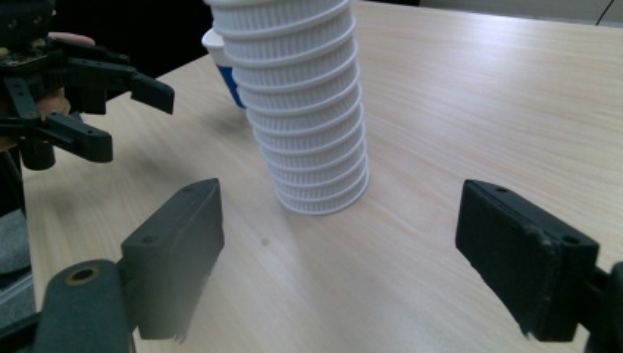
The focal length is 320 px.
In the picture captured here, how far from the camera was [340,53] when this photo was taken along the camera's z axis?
0.563 feet

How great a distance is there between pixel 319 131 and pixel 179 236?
0.133 metres

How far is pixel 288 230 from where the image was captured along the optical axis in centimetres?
23.6

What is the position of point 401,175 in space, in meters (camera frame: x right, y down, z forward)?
(0.073, 0.000, 0.255)

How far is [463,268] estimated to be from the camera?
0.621 feet

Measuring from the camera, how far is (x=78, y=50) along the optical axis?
0.259 metres

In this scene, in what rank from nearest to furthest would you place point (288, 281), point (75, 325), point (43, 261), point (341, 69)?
point (75, 325), point (341, 69), point (288, 281), point (43, 261)

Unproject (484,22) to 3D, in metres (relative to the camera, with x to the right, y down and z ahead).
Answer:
(0.236, -0.209, 0.432)

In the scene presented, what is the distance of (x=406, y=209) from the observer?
0.752ft

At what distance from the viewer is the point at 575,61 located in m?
0.325

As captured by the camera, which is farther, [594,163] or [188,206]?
[594,163]

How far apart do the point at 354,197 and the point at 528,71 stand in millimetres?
245

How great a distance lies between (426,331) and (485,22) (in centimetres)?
43.0

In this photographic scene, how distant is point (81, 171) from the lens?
0.355 metres

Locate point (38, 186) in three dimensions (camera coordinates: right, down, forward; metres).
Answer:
(-0.300, 0.011, 0.350)

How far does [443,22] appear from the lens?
1.493ft

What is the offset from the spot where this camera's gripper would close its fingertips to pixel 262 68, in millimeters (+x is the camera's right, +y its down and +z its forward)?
(-34, -63, 54)

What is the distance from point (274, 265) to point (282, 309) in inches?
1.28

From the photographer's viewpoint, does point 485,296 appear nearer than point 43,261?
Yes

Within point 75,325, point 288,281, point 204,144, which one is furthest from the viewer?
point 204,144

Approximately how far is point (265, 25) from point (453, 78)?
0.864 feet

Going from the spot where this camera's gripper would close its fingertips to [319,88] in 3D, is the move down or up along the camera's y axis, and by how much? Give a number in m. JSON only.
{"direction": "up", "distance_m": 0.054}

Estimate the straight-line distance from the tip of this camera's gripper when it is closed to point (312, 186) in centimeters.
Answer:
10.8

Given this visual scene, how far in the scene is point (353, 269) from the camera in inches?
8.00

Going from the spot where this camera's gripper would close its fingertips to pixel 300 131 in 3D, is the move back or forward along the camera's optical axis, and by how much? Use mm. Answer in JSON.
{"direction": "forward", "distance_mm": 77}

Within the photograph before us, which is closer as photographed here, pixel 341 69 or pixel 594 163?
pixel 341 69

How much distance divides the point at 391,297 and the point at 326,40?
147 millimetres
